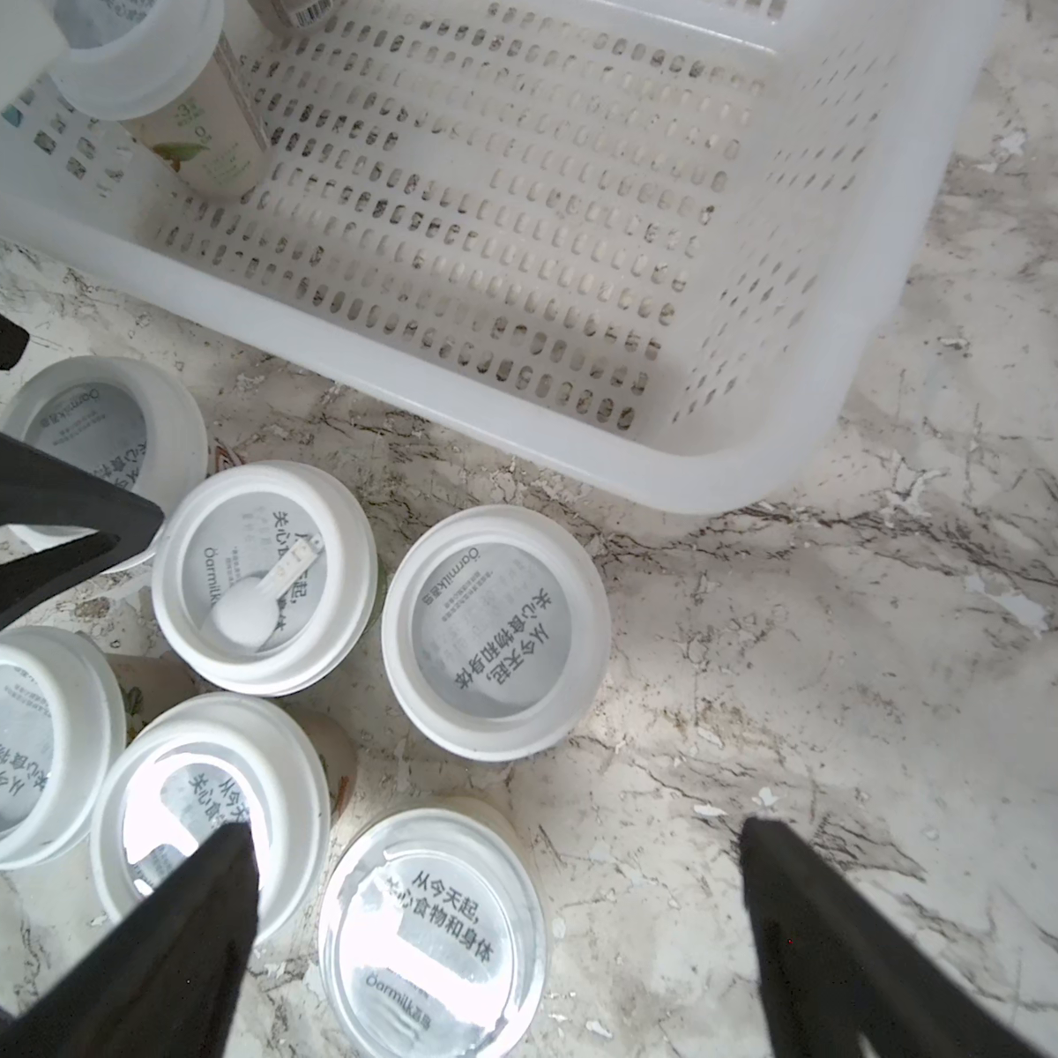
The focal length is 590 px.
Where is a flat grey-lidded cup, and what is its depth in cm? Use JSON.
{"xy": [432, 925], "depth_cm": 17.9}
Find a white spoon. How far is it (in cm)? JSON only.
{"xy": [265, 597], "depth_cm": 18.9}
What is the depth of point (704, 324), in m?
0.25
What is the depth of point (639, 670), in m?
0.24
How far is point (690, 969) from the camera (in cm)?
22.2
